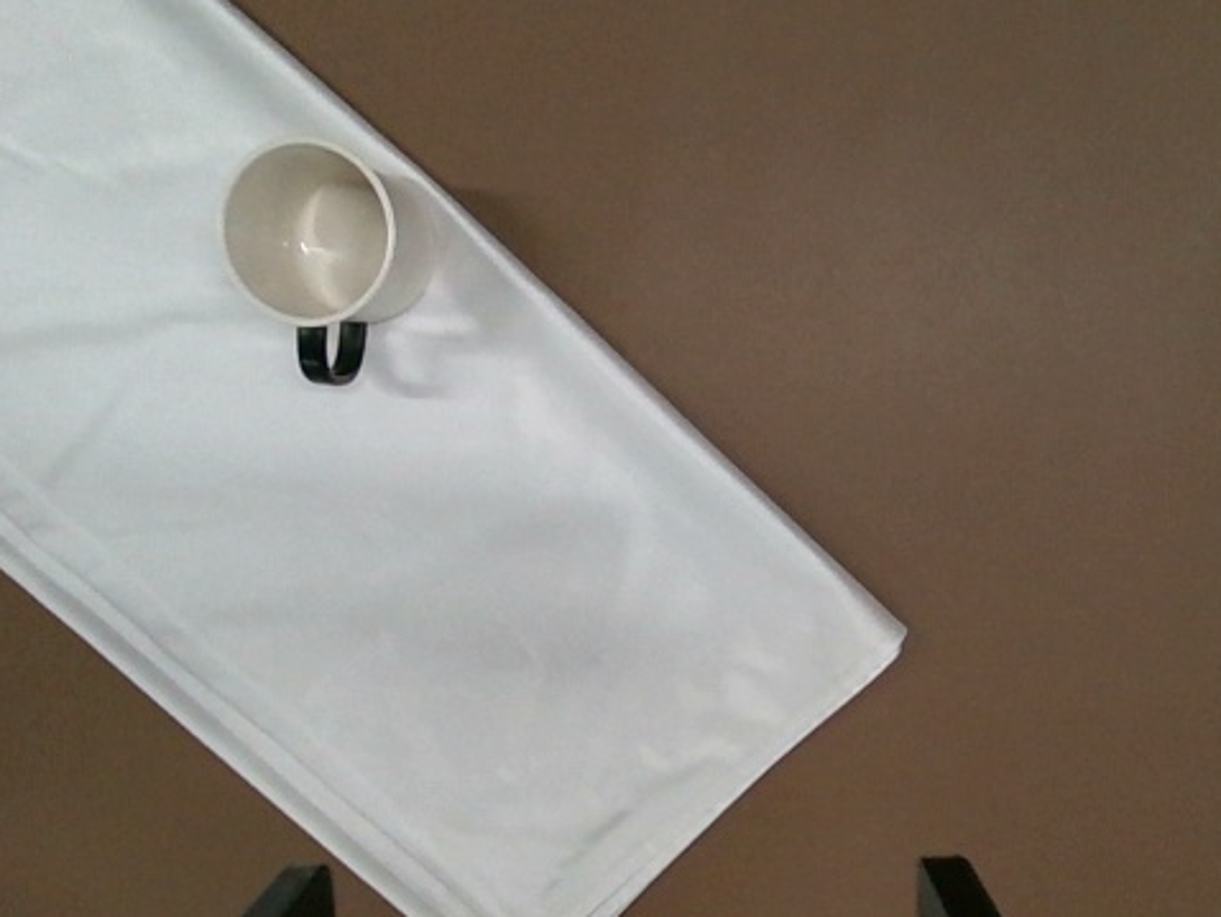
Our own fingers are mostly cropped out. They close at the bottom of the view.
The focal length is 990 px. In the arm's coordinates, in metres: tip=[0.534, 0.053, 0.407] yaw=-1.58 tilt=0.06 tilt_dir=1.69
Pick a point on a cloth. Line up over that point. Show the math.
Cloth: at (476, 611)
Where the gripper would land: (715, 533)
Offset right in the image ≈ -0.139 m
Offset up in the image ≈ -0.046 m
Image right, in the arm's axes = (cos(yaw), sin(yaw)) = (cos(-1.58), sin(-1.58)) = (-0.009, -1.000)
Image up, in the arm's axes = (-sin(yaw), cos(yaw)) = (1.000, -0.009)
Move = offset right × image right + offset up × image up = -0.139 × (-0.009, -1.000) + (-0.046) × (1.000, -0.009) = (-0.045, 0.139) m
New position = tip + move = (0.534, 0.053) + (-0.045, 0.139) = (0.489, 0.192) m
Length of the move = √((-0.045)² + 0.139²) = 0.146 m
Already lined up (within 0.02 m)? 0.146 ≥ 0.02, so no
